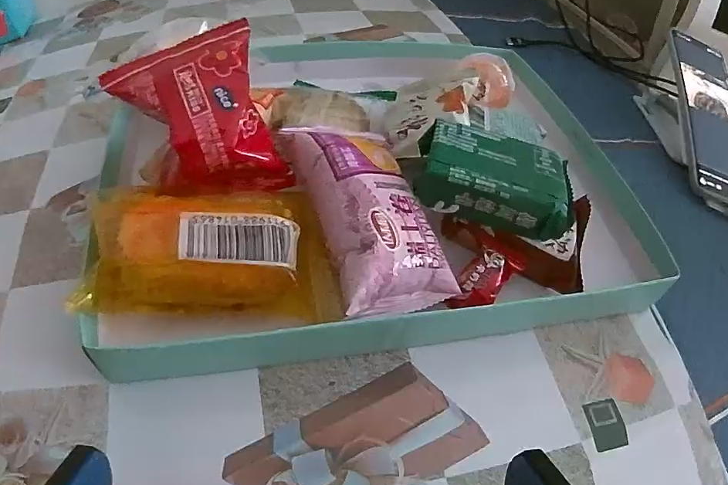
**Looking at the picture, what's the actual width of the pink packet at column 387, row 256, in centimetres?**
Just about 4.2 centimetres.

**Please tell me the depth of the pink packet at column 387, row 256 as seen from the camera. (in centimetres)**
The pink packet at column 387, row 256 sits about 18.4 centimetres away.

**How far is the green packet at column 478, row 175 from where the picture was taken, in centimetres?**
The depth is 19.4 centimetres.

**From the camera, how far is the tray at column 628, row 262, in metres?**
Around 0.233 metres.

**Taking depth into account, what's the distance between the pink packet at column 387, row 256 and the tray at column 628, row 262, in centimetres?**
roughly 16.7 centimetres

